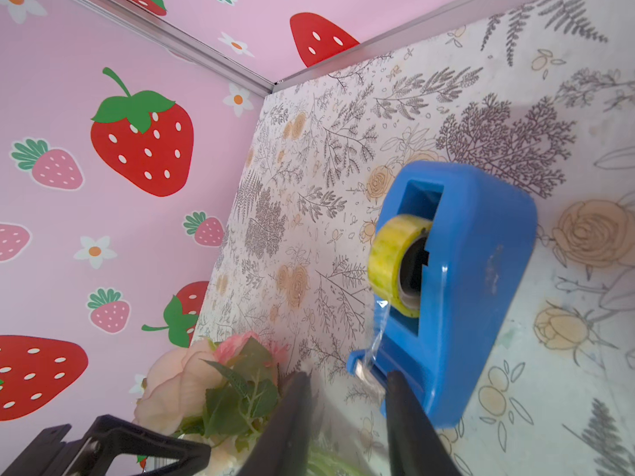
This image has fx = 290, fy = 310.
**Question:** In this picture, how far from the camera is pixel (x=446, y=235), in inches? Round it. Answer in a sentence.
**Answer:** The camera sees pixel (x=446, y=235) at a depth of 4 inches.

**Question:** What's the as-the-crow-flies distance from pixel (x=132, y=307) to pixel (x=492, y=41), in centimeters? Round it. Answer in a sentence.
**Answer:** The straight-line distance between pixel (x=132, y=307) and pixel (x=492, y=41) is 76 centimeters.

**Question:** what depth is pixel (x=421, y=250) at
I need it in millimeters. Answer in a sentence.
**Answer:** Relative to the camera, pixel (x=421, y=250) sits at a depth of 122 millimeters.

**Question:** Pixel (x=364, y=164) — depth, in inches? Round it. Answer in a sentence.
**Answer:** Along the camera's viewing axis, pixel (x=364, y=164) is 10 inches out.

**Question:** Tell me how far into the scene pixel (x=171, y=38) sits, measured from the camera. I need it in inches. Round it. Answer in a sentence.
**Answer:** Relative to the camera, pixel (x=171, y=38) sits at a depth of 22 inches.

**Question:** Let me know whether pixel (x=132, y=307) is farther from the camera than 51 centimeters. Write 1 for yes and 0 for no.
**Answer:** 1

